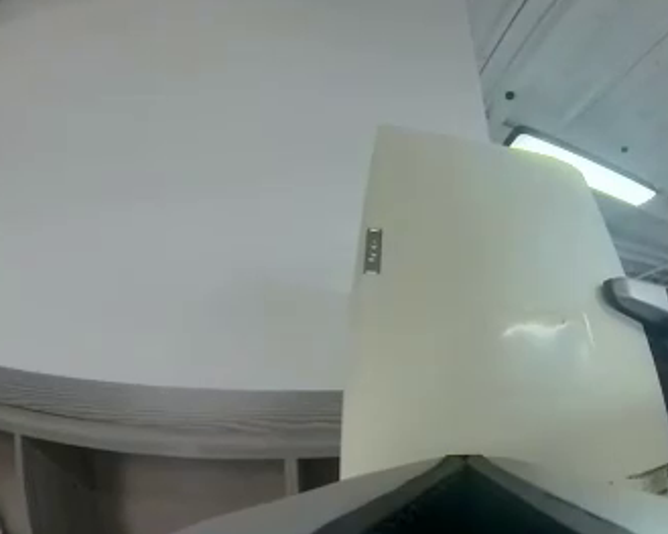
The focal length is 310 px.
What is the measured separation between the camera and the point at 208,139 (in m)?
0.57

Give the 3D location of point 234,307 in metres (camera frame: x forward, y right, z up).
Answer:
(0.457, -0.142, -0.055)

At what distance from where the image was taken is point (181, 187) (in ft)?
1.74

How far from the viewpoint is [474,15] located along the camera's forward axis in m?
1.15

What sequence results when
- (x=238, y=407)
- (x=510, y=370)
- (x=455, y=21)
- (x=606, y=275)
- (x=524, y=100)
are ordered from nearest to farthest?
(x=510, y=370)
(x=606, y=275)
(x=238, y=407)
(x=455, y=21)
(x=524, y=100)

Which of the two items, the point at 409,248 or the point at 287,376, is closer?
the point at 409,248

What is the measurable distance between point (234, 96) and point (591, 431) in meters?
0.75

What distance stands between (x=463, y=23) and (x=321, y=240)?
95.4 centimetres

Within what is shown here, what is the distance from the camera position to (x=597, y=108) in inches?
51.46

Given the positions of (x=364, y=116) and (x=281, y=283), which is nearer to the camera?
(x=281, y=283)

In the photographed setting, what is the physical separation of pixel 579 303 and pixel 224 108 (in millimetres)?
670

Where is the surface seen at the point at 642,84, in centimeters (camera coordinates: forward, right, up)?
(103.6, 161.1, 116.5)

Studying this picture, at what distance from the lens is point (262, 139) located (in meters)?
0.57

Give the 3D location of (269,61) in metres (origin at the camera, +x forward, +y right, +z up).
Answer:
(0.665, -0.171, 0.448)

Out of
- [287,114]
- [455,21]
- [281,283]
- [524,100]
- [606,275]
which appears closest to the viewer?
[606,275]

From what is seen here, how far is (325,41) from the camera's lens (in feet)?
2.33

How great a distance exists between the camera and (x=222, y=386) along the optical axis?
1.356 ft

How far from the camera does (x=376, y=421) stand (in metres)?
0.15

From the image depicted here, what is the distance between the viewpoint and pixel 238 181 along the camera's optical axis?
1.763 ft

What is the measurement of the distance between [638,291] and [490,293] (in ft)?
0.45

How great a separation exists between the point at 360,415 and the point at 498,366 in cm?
9.2

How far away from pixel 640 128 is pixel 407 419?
2.45 meters

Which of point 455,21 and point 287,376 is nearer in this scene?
point 287,376
